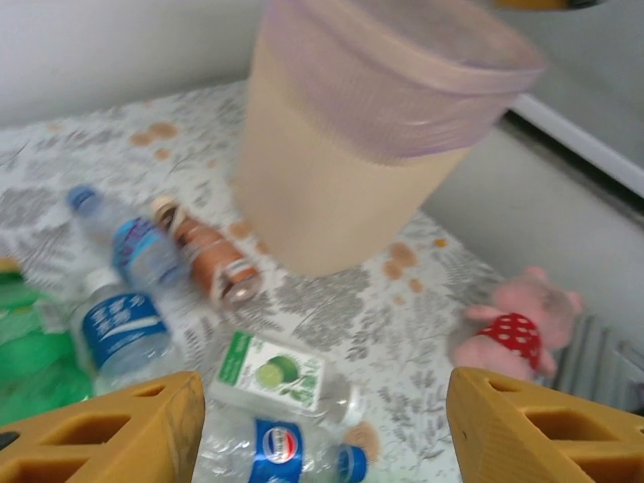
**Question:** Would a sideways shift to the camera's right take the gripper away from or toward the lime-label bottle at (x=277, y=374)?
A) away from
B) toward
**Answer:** A)

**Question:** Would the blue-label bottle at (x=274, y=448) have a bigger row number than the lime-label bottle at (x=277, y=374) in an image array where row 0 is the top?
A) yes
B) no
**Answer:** A)

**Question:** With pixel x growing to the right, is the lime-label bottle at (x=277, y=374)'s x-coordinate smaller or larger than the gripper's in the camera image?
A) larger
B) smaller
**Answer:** B)

